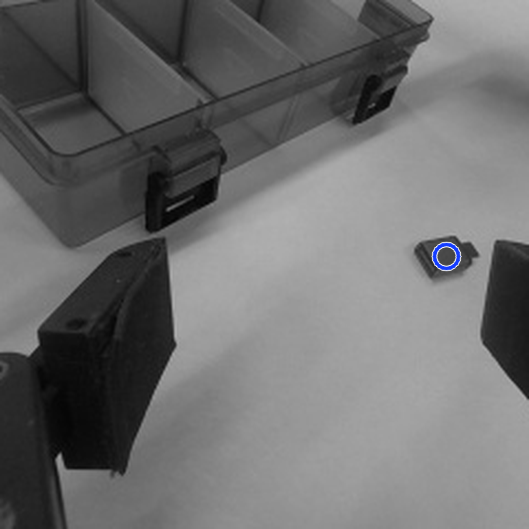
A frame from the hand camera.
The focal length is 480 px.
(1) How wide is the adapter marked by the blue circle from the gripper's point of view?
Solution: approximately 1.5 cm
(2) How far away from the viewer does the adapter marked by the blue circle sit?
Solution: approximately 18.8 cm
